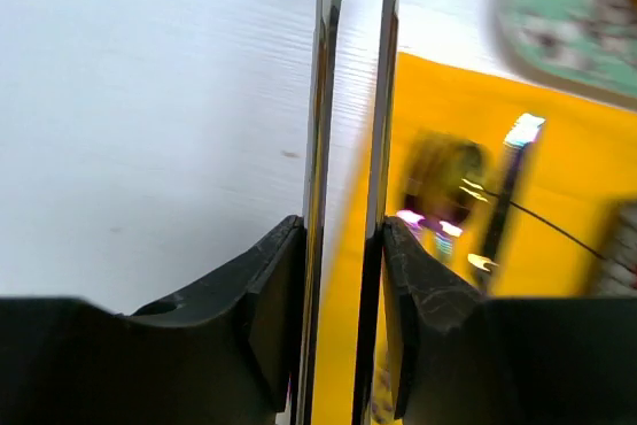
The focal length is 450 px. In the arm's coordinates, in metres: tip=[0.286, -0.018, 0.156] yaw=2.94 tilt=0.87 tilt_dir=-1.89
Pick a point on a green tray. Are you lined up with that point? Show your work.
Green tray: at (569, 22)
Spot straight below the gripper: (322, 195)
Error right in the picture ≈ 0.166 m
Error up in the picture ≈ 0.117 m
Picture right, in the arm's axes = (cos(yaw), sin(yaw)) = (cos(2.94), sin(2.94)) = (-0.980, 0.200)
Picture up, in the arm's axes = (-sin(yaw), cos(yaw)) = (-0.200, -0.980)
Move = error right · picture right + error up · picture up = 0.166 · (-0.980, 0.200) + 0.117 · (-0.200, -0.980) = (-0.186, -0.081) m
Goal = tip + move = (0.286, -0.018) + (-0.186, -0.081) = (0.100, -0.099) m
Distance to move = √((-0.186)² + (-0.081)²) = 0.203 m
Lined up (within 0.02 m)? 0.203 ≥ 0.02, so no
